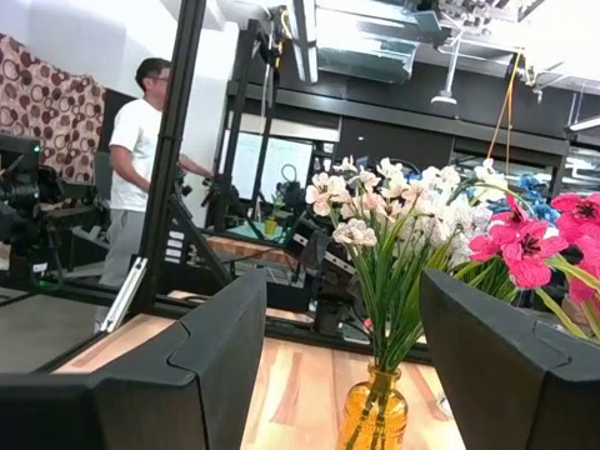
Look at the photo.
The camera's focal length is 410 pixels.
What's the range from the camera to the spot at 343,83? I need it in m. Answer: approx. 4.519 meters
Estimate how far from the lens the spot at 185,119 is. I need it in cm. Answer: approx. 79.9 centimeters
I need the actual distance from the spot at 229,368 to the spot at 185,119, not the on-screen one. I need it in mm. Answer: approx. 792 millimeters
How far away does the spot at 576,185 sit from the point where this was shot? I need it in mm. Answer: approx. 4464 millimeters
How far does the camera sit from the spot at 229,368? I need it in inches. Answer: approx. 2.8 inches
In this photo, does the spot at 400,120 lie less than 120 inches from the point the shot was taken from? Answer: no
